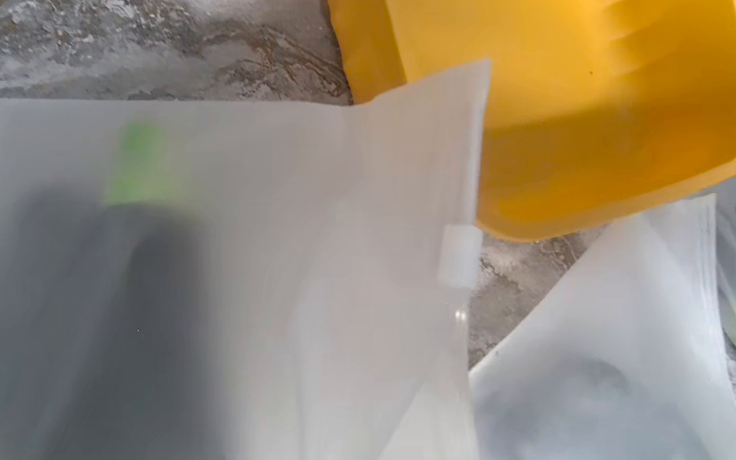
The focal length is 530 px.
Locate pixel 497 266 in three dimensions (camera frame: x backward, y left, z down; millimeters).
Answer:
(-313, -72, 21)

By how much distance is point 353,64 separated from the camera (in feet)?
0.841

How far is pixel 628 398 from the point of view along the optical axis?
304 millimetres

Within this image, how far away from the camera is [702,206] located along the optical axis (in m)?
0.344

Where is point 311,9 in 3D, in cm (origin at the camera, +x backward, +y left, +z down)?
(-27.4, 3.0, -10.4)

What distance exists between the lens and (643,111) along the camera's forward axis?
0.374 metres

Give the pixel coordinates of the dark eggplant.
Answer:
[101, 349]

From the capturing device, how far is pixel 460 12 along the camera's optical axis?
32.3 centimetres

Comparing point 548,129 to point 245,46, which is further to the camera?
point 548,129

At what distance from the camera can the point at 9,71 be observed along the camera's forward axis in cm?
19.8

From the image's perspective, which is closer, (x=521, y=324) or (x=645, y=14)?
(x=521, y=324)

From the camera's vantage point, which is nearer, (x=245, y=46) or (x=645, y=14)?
(x=245, y=46)

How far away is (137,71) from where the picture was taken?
0.224 metres

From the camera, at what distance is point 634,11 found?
0.375 metres

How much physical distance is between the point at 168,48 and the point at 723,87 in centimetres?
31.5

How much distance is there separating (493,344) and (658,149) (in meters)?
0.162

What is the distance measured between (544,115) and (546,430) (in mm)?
179

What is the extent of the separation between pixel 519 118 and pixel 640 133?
0.093m
